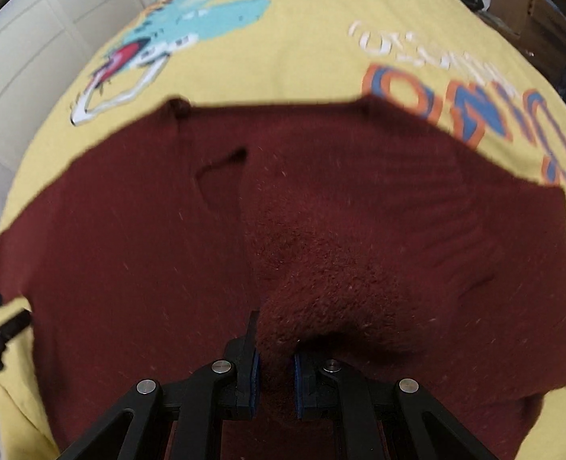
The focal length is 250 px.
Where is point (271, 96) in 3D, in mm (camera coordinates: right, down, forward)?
(-10, -120, 200)

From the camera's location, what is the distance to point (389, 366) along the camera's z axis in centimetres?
9.4

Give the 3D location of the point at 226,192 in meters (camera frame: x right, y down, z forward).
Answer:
(-0.037, -0.025, 0.160)

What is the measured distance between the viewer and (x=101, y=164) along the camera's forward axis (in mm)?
192

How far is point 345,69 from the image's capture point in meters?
0.21

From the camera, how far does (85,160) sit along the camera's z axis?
203 mm

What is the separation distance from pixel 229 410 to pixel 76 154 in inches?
14.58

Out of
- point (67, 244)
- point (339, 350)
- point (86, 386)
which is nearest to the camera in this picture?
point (339, 350)

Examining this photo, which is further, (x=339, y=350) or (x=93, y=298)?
(x=93, y=298)

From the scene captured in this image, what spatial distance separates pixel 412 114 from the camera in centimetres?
15.2

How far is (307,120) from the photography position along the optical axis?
16.9 centimetres

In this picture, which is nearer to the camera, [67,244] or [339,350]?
[339,350]

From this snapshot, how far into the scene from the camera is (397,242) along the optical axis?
0.12m

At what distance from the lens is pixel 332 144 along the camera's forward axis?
0.15m

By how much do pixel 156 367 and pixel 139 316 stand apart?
1.41 inches

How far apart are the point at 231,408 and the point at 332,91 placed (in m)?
0.23

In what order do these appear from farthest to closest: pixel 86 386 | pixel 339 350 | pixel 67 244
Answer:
1. pixel 67 244
2. pixel 86 386
3. pixel 339 350

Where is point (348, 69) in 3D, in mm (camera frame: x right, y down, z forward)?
(66, -165, 207)

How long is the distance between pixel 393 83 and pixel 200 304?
0.817 ft

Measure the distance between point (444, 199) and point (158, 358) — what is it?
20.4 cm

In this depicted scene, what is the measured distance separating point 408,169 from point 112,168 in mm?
240

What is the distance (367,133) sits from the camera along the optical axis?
0.508 feet

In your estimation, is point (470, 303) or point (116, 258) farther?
point (116, 258)
